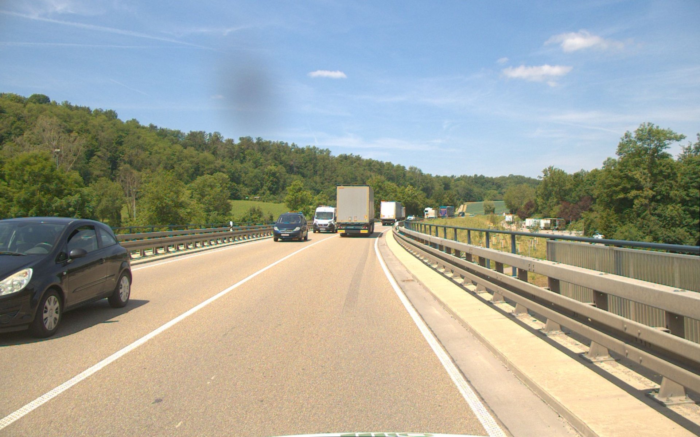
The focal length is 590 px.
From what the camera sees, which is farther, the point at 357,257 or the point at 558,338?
the point at 357,257

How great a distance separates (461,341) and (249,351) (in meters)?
2.61

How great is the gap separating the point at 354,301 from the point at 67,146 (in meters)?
72.5

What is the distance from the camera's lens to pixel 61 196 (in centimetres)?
4991

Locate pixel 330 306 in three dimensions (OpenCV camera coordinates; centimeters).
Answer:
(-42, 148, 1001)

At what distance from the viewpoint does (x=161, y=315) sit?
29.6 ft

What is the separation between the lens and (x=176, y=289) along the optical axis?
12232 millimetres

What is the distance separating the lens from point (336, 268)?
1752 cm

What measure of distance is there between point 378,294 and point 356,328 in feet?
11.6

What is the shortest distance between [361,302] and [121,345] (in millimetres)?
4786

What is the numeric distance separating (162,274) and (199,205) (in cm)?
6421

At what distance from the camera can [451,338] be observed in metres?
7.50

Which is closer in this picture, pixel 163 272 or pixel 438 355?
pixel 438 355

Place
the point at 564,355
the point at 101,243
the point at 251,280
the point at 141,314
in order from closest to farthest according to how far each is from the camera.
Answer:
the point at 564,355
the point at 141,314
the point at 101,243
the point at 251,280

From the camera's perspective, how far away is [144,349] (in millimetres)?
6614

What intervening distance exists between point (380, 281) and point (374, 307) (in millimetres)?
4169

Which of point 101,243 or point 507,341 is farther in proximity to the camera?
point 101,243

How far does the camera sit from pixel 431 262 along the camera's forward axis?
18068 mm

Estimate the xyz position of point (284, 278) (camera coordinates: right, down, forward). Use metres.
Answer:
(-1.76, 1.50, 14.58)

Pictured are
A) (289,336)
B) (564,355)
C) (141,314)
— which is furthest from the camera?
(141,314)

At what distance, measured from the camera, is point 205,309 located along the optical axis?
31.3 ft

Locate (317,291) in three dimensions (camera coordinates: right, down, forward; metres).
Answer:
(-0.79, 1.49, 12.07)

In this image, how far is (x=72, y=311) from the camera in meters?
8.20
